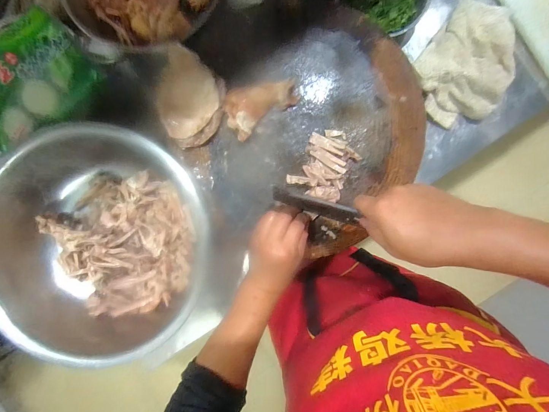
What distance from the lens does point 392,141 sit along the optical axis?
1.442ft

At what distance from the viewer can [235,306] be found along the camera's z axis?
0.394m

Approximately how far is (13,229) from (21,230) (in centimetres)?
1.1

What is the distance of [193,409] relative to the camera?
32.7cm

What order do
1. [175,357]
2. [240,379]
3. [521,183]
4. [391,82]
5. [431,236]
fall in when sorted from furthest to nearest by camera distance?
[521,183]
[175,357]
[391,82]
[240,379]
[431,236]

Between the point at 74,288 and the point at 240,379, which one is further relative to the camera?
the point at 74,288

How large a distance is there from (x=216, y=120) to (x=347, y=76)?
0.726ft

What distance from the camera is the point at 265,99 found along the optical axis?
43.3 cm

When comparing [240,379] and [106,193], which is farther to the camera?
[106,193]

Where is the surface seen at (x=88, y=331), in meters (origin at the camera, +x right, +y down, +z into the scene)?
(-0.364, 0.244, 0.543)

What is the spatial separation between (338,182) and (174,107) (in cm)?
28.4

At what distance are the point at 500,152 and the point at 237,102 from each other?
1539 mm

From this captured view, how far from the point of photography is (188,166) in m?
0.446

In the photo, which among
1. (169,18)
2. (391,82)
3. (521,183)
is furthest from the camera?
(521,183)

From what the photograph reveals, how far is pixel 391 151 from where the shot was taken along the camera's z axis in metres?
0.441

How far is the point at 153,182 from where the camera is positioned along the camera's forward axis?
20.45 inches

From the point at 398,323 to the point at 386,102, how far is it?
1.070 feet

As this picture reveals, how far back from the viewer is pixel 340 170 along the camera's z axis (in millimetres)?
436

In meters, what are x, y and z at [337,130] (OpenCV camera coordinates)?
(0.102, -0.122, 0.435)

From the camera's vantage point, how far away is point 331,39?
1.415ft

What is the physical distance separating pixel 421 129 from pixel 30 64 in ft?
2.070

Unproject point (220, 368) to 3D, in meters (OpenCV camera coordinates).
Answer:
(-0.070, 0.211, 0.360)
